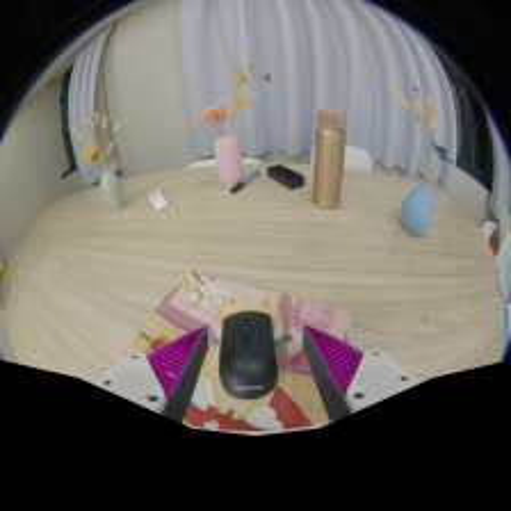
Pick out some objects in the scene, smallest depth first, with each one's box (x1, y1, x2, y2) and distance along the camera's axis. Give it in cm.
small white object: [96, 354, 167, 413], 6.9 cm
small white object: [347, 349, 417, 413], 7.0 cm
black computer mouse: [219, 310, 278, 399], 17.5 cm
pink floral mouse pad: [132, 271, 351, 433], 26.3 cm
blue vase: [402, 180, 433, 237], 29.4 cm
brown tumbler bottle: [313, 110, 347, 210], 29.8 cm
orange flower: [201, 105, 228, 125], 36.7 cm
pink vase: [214, 135, 244, 189], 44.4 cm
light green vase: [100, 171, 125, 210], 44.5 cm
black case: [267, 164, 306, 189], 49.5 cm
small white object: [148, 189, 169, 210], 51.0 cm
white chair: [310, 146, 372, 171], 88.3 cm

